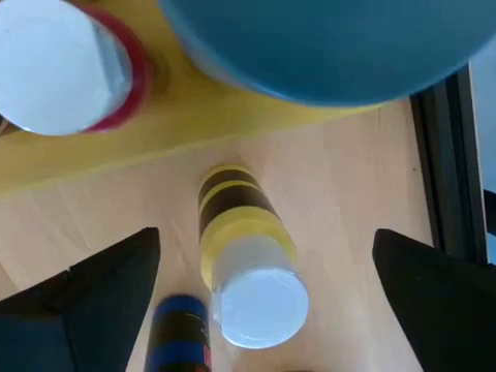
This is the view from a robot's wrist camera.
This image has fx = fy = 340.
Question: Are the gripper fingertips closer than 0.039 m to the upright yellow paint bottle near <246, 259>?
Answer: Yes

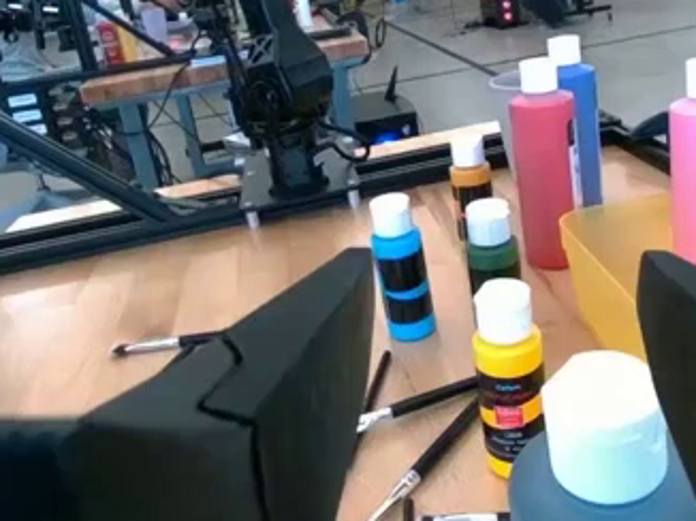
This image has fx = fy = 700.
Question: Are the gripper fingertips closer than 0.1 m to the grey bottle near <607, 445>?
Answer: Yes

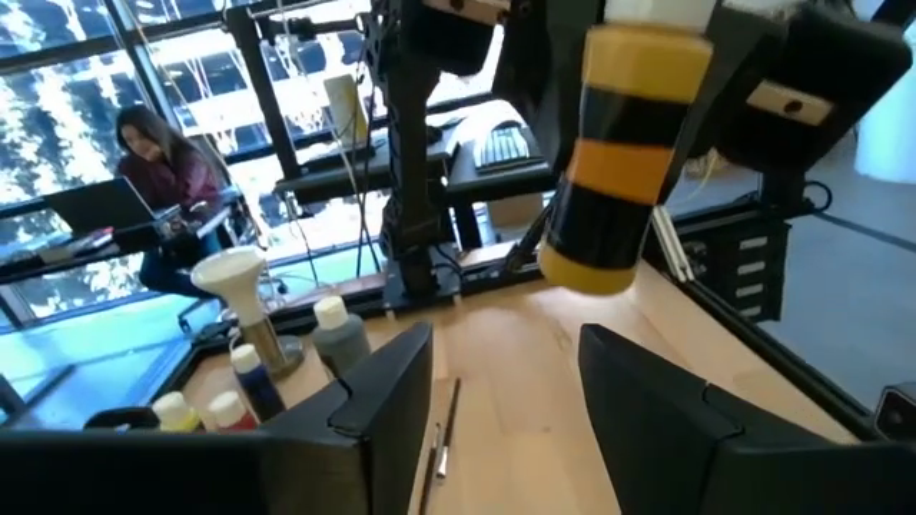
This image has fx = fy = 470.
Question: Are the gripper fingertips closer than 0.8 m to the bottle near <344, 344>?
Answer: Yes

